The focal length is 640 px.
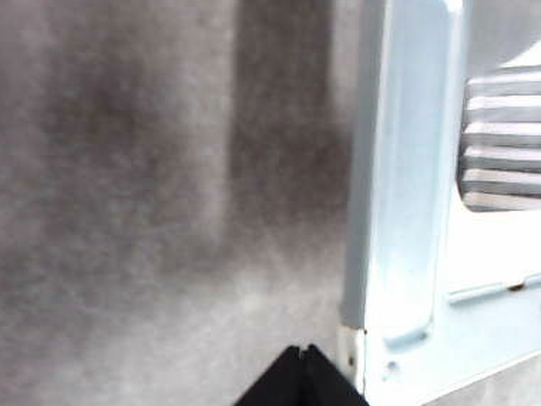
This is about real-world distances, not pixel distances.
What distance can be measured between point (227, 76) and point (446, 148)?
0.172 ft

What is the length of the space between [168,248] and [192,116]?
0.030 meters

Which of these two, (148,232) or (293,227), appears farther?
(293,227)

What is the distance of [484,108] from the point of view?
0.234m

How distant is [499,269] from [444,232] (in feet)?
0.114

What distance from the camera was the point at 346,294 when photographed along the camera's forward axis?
4.76 inches

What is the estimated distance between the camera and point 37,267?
0.122m

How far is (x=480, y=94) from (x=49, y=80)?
0.527 ft

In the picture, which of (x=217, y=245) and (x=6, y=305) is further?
(x=217, y=245)

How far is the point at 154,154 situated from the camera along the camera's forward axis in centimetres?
13.8

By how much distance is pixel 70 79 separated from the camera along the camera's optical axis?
0.124 meters

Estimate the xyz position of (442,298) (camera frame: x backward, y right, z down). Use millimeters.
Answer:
(-137, 37, 21)

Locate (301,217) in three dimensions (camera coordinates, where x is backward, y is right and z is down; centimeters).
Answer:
(-17.2, 0.8, 0.4)

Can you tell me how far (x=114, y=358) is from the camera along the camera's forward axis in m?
0.135

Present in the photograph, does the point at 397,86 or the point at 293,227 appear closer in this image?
the point at 397,86

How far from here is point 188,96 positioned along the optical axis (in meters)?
0.143

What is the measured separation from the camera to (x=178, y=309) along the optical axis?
146 millimetres
